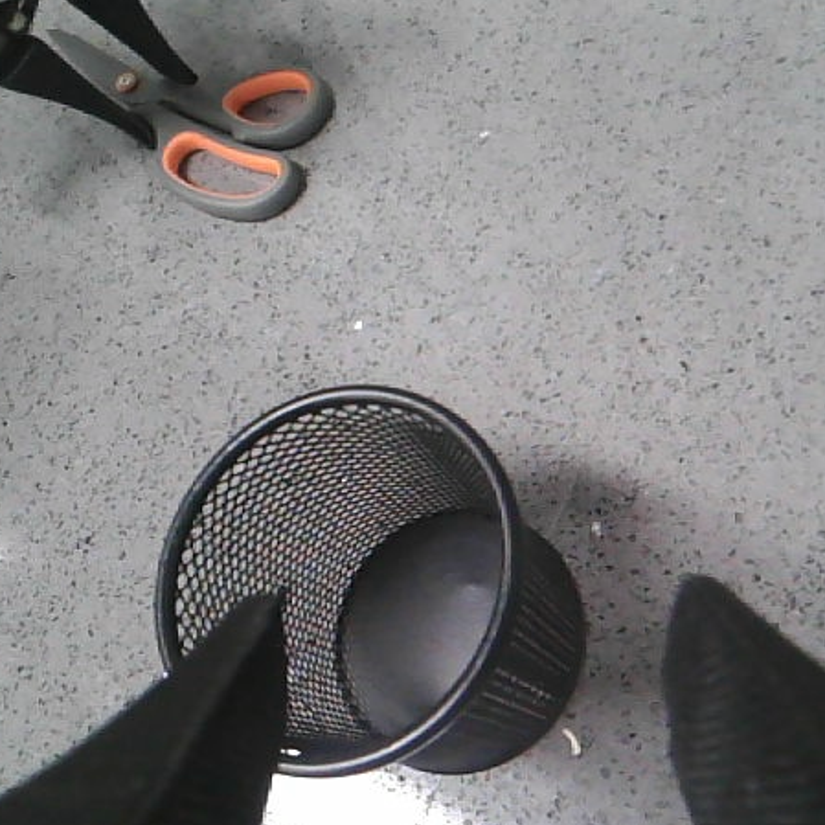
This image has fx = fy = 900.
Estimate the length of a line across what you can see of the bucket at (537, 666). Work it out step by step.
Physical size ~ 12.1 cm
Opposite edges: (215, 456), (533, 743)
Size in the image = sqrt((533 - 215)**2 + (743 - 456)**2) = 428 px
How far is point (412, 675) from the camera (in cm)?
27.9
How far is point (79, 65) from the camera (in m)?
0.39
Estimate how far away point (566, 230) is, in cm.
33.9
